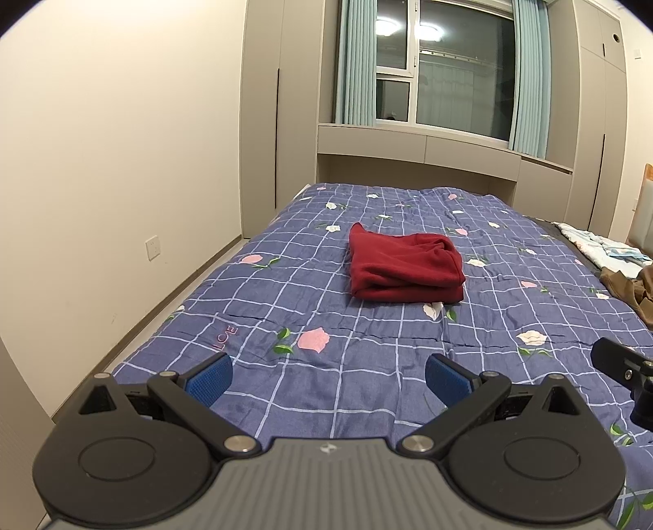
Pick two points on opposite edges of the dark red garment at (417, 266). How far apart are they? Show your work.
Physical size ≈ 18.5 cm
Opposite edges: (350, 260), (462, 271)
Size in pixels = √((462 - 350)² + (271 - 260)²) = 113 px
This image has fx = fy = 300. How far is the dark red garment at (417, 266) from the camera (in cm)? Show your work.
Depth = focal length · physical size / size in pixels = 300 · 18.5 / 113 = 49.1 cm
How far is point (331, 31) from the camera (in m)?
1.612
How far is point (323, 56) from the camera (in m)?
1.570
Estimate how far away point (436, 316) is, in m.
0.441
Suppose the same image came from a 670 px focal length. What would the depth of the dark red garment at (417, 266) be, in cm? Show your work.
Depth = focal length · physical size / size in pixels = 670 · 18.5 / 113 = 109.7 cm
